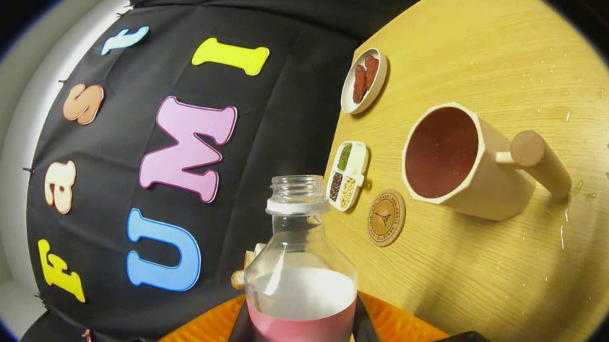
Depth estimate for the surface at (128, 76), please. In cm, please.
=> 68.5 cm.
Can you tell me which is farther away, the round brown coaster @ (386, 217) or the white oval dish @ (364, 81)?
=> The white oval dish, I'd say.
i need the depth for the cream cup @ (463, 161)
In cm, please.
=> Depth: 18.3 cm.
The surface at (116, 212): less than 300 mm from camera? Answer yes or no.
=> no
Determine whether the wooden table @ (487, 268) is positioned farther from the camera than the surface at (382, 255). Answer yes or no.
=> no
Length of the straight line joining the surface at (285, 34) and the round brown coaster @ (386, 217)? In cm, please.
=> Approximately 90.0 cm.
